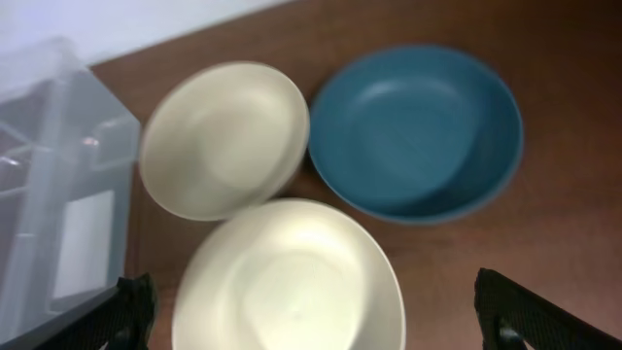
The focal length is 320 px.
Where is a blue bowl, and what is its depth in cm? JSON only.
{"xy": [415, 139], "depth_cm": 34.9}
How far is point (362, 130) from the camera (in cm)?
36.5
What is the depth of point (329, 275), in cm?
31.0
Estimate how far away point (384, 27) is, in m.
0.427
